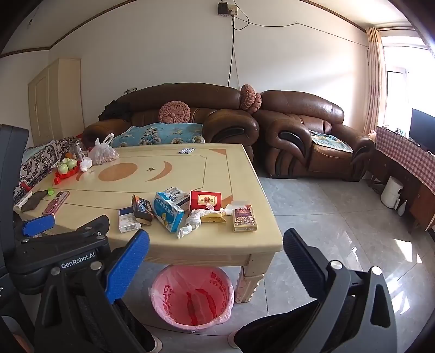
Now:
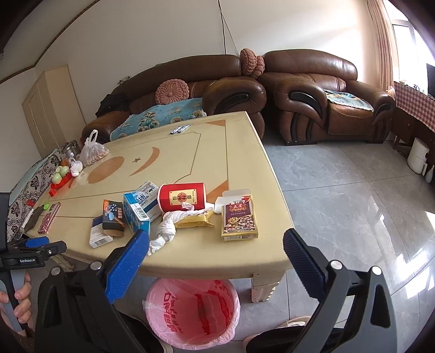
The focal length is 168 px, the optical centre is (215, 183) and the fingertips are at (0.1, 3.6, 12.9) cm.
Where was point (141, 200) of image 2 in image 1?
[171, 199]
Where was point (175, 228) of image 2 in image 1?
[200, 220]
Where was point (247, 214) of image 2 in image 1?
[249, 216]
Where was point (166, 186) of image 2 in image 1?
[194, 191]
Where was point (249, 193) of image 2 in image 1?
[250, 204]
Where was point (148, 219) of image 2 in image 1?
[182, 211]
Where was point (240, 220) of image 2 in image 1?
[245, 218]
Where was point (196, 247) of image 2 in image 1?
[214, 234]
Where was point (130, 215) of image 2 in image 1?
[164, 208]
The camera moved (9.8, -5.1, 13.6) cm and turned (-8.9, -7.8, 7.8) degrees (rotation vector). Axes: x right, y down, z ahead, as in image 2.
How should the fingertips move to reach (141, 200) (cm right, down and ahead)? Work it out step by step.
In image 1: (171, 199)
Lens distortion: too large to triangulate
Depth ≈ 32.9 cm
Right of the camera ≈ -15.7 cm
Down from the camera ≈ 3.5 cm
From the fingertips = (right, down, depth) - fingertips = (-15.7, 3.5, 32.9) - (0.1, 3.6, 12.9) = (-15.8, -0.1, 20.0) cm
Between the fingers? no
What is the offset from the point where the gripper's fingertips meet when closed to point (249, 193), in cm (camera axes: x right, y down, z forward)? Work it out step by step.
In image 1: (250, 204)
Lens distortion: small
With the camera's turn undone = (250, 204) rotated by (8.9, 7.8, -7.8) degrees = (275, 171)
Parallax in x = 275 - 249 = 26 px
Pixels from centre = 275 - 215 = 60 px
Depth = (focal length · move right - pixels from centre · move ahead) / parallax = (168 · 9.8 - 60 · 13.6) / 26 = (1646.4 - 816) / 26 = 830.4 / 26 = 31.9 cm
Right of the camera ≈ 6.7 cm
Down from the camera ≈ 2.0 cm
From the fingertips = (right, down, depth) - fingertips = (6.7, 2.0, 31.9) - (0.1, 3.6, 12.9) = (6.6, -1.6, 19.0) cm
Between the fingers? no
